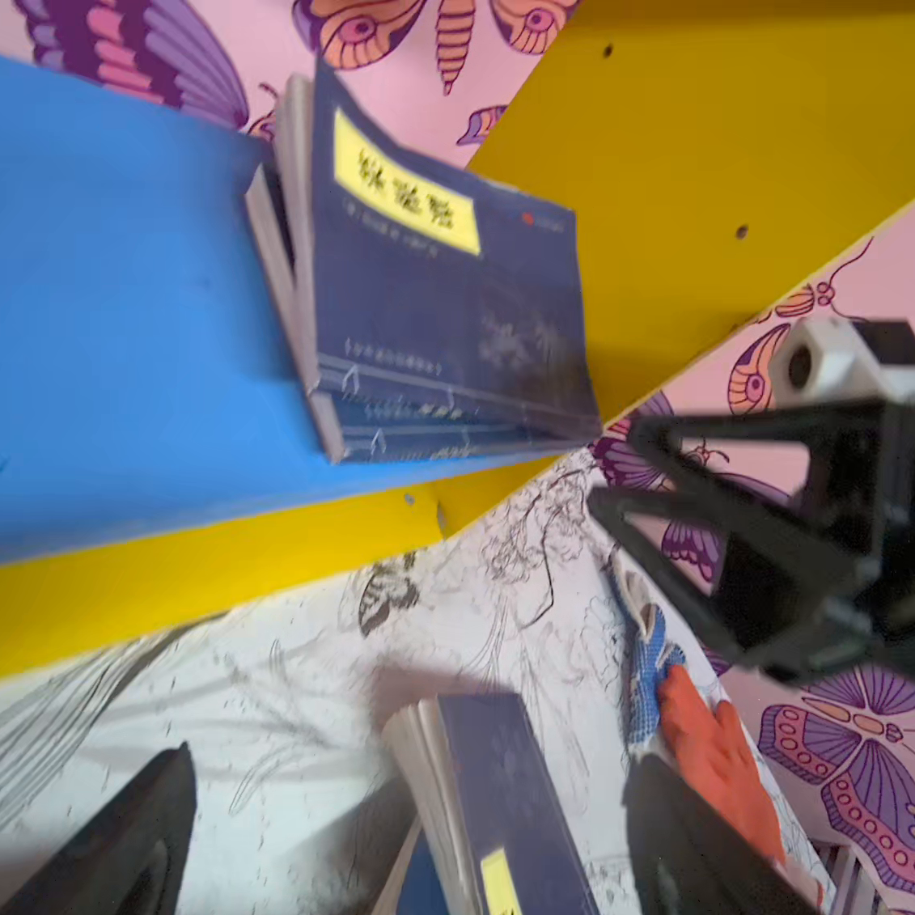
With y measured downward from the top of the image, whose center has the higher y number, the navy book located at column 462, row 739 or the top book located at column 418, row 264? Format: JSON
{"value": "the navy book"}
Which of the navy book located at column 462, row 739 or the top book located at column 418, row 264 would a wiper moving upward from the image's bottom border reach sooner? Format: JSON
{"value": "the navy book"}
